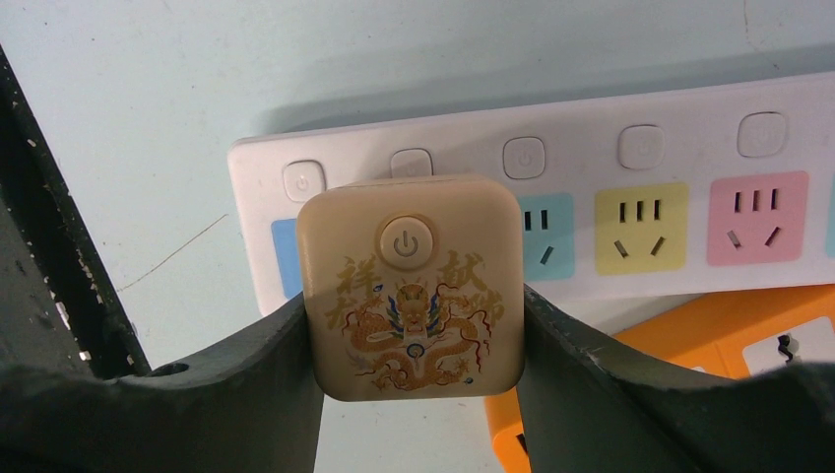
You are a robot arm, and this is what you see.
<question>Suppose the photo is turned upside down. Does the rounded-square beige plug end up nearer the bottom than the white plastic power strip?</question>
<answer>No.</answer>
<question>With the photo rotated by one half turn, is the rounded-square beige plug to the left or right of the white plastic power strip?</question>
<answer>Right.</answer>
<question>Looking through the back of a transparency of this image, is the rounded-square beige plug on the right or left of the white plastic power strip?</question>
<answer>Right.</answer>
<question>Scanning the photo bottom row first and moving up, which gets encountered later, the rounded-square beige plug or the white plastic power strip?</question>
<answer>The white plastic power strip.</answer>
